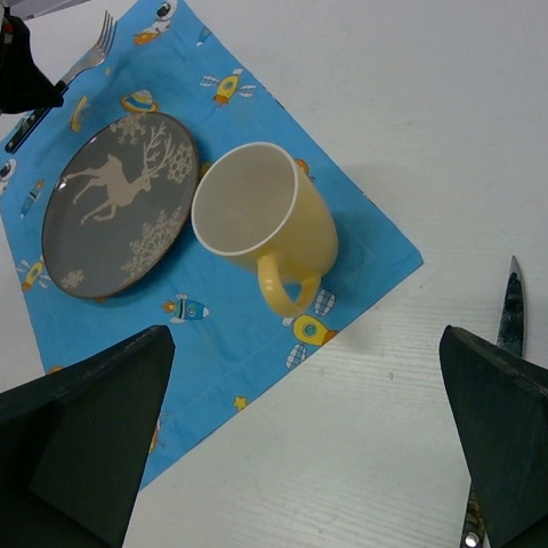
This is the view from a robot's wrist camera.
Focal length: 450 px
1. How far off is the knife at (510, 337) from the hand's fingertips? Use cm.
19.1 centimeters in a straight line.
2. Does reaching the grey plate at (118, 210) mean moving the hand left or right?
I'd say left.
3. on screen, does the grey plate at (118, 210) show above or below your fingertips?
The grey plate at (118, 210) appears above the fingertips in the photo.
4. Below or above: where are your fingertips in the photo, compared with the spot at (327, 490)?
In the photo, the fingertips are above the spot at (327, 490).
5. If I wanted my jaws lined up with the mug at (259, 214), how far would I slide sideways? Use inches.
Roughly 1.3 inches left.
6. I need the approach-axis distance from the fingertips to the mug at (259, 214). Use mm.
Looks like 168 millimeters.
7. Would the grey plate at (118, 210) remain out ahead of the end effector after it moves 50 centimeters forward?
no
